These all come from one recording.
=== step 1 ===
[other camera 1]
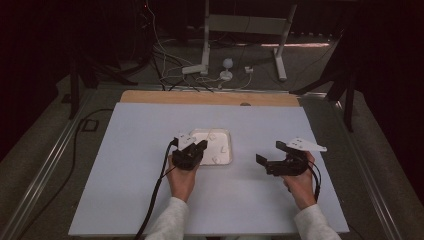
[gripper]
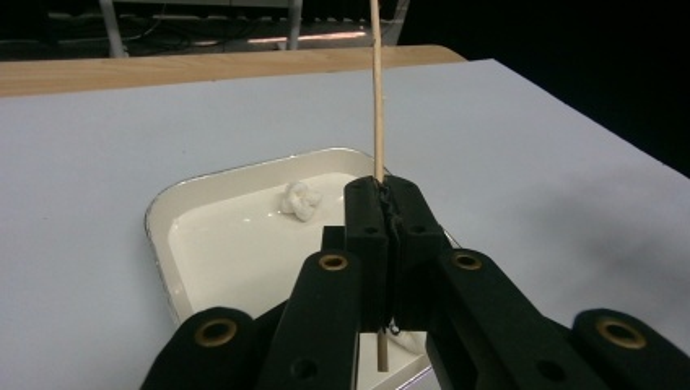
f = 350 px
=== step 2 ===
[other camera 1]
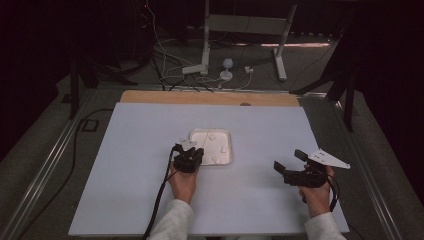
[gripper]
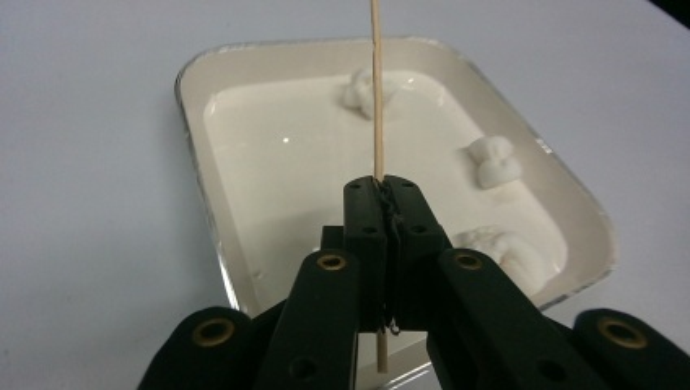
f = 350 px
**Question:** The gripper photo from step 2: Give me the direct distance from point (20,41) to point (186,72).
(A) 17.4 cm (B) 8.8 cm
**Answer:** B

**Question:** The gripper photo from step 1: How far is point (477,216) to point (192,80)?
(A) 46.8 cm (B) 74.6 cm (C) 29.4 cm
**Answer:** C

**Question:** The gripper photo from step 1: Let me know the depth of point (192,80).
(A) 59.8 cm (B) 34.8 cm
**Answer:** B

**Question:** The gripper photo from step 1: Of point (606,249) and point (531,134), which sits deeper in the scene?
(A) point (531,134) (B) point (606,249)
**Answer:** A

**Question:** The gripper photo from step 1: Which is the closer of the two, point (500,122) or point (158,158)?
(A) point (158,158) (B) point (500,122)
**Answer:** A

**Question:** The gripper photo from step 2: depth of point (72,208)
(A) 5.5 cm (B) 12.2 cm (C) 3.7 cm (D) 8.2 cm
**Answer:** B

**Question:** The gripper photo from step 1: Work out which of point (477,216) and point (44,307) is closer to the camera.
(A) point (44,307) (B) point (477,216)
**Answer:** A

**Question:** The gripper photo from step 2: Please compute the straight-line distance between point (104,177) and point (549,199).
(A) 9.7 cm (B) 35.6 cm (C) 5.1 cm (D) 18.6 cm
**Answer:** D

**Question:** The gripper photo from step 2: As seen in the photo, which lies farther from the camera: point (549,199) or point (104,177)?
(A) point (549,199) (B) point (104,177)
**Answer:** A

